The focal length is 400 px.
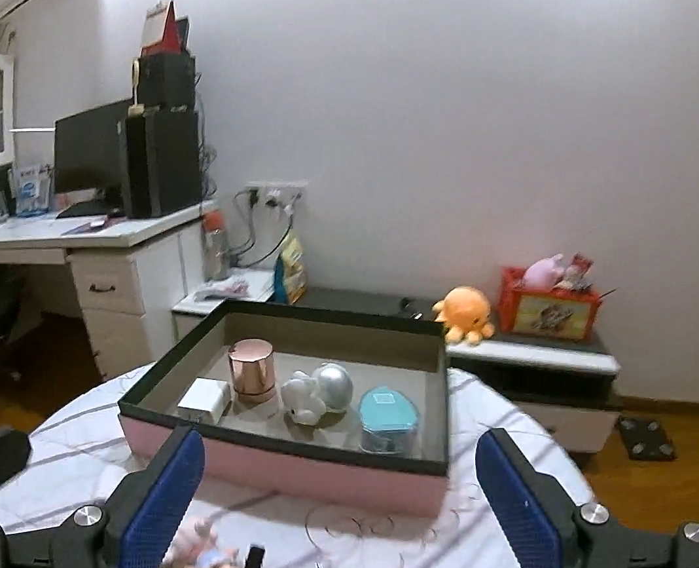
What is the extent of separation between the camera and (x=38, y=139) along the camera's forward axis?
1.612 metres

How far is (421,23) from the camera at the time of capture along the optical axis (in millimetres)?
1152

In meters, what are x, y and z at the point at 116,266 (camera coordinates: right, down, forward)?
(-0.692, -0.066, 1.067)

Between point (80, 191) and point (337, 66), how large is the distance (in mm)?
1287

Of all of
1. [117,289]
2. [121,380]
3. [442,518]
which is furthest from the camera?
[117,289]

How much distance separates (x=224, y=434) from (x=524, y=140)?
131.1 cm

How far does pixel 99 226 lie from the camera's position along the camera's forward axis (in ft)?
3.789

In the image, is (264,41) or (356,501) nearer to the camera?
(356,501)

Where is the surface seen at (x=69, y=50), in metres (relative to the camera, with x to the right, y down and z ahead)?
(-1.362, -1.218, 1.400)

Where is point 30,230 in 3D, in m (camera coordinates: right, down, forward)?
(-1.286, -0.260, 1.257)

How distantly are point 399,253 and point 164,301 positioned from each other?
0.827 m

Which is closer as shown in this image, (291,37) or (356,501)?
(356,501)

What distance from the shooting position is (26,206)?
65.45 inches

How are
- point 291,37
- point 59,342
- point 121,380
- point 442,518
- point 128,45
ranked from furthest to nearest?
point 59,342, point 128,45, point 291,37, point 121,380, point 442,518

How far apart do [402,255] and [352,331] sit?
993mm

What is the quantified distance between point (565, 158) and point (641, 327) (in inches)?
29.41

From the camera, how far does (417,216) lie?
4.544 ft

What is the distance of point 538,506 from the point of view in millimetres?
70

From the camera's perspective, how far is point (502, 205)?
51.53 inches

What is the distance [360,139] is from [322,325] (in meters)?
1.012

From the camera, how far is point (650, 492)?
97.6 centimetres

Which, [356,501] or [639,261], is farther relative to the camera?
[639,261]

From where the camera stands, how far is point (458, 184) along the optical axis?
4.329ft
